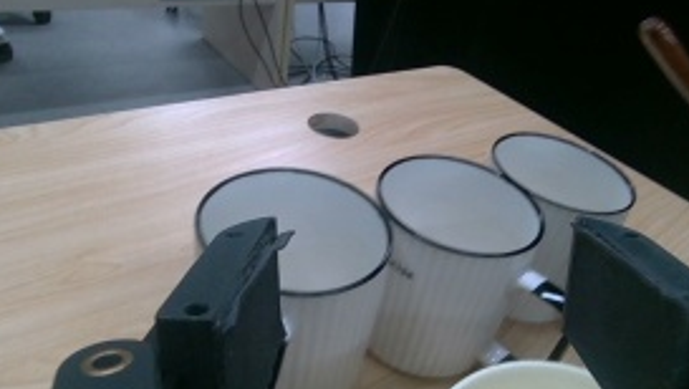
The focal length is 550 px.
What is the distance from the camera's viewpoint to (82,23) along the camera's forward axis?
2089 mm

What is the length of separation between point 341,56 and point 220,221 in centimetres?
185.4

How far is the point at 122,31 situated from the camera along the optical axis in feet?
6.884

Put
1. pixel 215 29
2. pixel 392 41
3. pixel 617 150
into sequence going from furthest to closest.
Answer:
pixel 215 29 > pixel 392 41 > pixel 617 150

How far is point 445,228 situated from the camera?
316 mm

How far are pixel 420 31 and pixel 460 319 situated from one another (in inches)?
56.53

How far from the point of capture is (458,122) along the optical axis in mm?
581

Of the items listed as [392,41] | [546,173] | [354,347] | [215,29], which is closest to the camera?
[354,347]

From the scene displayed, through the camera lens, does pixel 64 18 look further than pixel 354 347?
Yes

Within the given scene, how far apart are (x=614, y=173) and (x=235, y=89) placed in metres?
1.655

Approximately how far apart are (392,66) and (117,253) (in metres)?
1.367

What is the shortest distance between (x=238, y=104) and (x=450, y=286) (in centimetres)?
34.0

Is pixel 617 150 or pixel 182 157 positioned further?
pixel 617 150

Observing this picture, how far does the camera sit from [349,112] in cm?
55.6

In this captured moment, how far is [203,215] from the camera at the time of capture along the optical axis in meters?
0.239

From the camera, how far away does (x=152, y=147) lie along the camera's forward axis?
44.7 cm

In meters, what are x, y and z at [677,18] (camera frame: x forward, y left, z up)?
(1.163, -0.716, 0.377)

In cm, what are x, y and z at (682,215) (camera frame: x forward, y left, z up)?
(49.5, -31.5, -2.0)

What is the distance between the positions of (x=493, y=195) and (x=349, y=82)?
0.347 m

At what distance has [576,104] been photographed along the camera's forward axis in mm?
1407

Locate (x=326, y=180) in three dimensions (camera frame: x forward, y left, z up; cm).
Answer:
(27.6, 0.9, 0.7)

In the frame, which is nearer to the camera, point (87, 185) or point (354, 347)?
point (354, 347)

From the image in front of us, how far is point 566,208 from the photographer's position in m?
0.288
